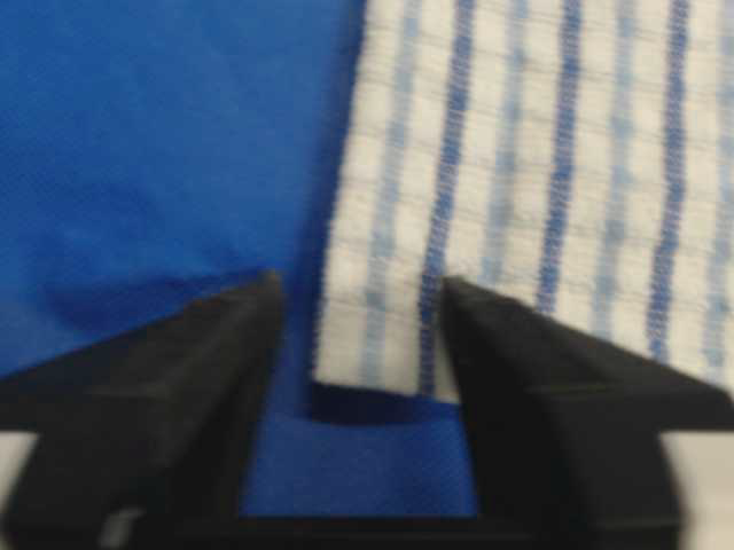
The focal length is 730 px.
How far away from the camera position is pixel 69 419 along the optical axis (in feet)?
0.295

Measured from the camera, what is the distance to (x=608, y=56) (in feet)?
0.583

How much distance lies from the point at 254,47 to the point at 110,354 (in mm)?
86

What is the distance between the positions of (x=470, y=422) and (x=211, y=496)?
0.050 metres

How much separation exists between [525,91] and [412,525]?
114 millimetres

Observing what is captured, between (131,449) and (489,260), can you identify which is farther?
(489,260)

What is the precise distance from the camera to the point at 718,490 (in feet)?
0.249

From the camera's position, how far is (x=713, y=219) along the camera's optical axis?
17.5cm

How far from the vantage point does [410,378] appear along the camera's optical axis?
0.159 meters

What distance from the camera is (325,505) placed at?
15.4 cm

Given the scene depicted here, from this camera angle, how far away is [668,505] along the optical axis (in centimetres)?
7.5

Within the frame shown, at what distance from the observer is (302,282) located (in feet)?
0.537

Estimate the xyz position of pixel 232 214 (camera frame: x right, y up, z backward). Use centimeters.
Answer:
(-2.7, 1.2, -16.0)

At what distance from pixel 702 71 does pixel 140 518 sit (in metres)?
0.166

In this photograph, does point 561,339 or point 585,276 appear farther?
point 585,276

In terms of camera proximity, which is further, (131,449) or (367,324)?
(367,324)

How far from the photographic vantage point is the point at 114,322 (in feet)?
0.498

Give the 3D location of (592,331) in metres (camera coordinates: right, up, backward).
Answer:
(0.054, -0.014, -0.166)

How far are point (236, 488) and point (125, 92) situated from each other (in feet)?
0.284

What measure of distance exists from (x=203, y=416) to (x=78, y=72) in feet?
0.287

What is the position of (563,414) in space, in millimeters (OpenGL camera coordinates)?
(26, -18, -89)
